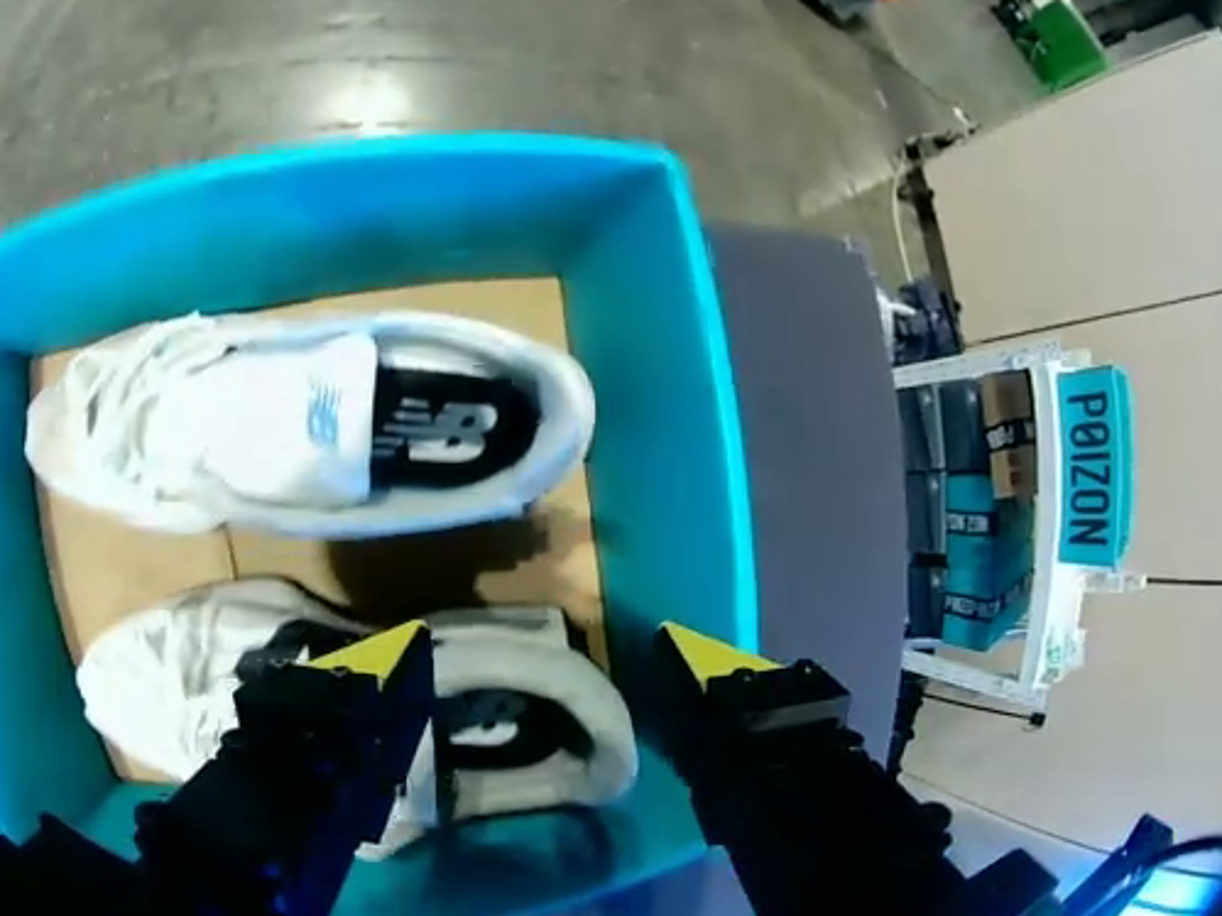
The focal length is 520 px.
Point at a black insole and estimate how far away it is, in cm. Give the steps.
Pixel: (449, 429)
Edges: (452, 487), (457, 372)
Apparent size = √((457 - 452)² + (487 - 372)²) = 115 px
True size ≈ 4.4 cm
Depth = focal length · true size / apparent size = 520 · 4.4 / 115 = 19.9 cm
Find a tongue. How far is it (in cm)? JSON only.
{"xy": [275, 422], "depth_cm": 16.4}
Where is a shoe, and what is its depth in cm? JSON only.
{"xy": [373, 424], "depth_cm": 18.5}
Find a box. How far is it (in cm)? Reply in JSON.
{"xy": [270, 229], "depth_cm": 17.5}
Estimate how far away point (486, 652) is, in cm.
19.6
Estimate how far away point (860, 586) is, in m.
0.374
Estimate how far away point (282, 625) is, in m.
0.183
